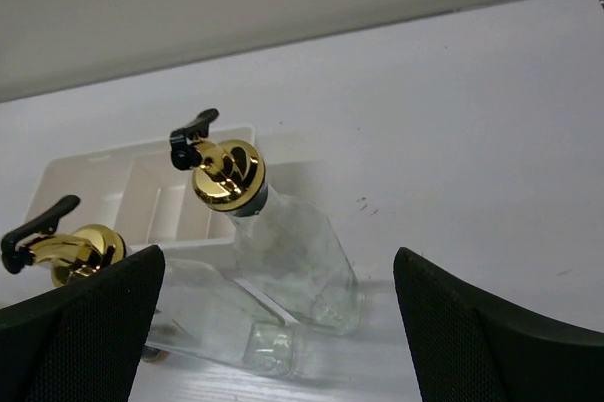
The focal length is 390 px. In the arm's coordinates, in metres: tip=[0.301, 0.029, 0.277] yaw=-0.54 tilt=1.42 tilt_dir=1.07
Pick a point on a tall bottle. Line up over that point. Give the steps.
Tall bottle: pixel (289, 254)
Where the gripper would land: (372, 364)
Offset right in the picture ≈ -0.018 m
Offset up in the picture ≈ 0.031 m
Picture right, in the arm's axes = (cos(yaw), sin(yaw)) = (cos(-0.54), sin(-0.54)) = (0.858, -0.514)
Picture up, in the arm's axes = (-sin(yaw), cos(yaw)) = (0.514, 0.858)
Move = offset right × picture right + offset up × picture up = -0.018 × (0.858, -0.514) + 0.031 × (0.514, 0.858) = (0.000, 0.036) m
Target = tip + move = (0.301, 0.029) + (0.000, 0.036) = (0.301, 0.065) m
Length of the move = √(0.000² + 0.036²) = 0.036 m
Lined up before moving (within 0.02 m)? 0.036 ≥ 0.02, so no
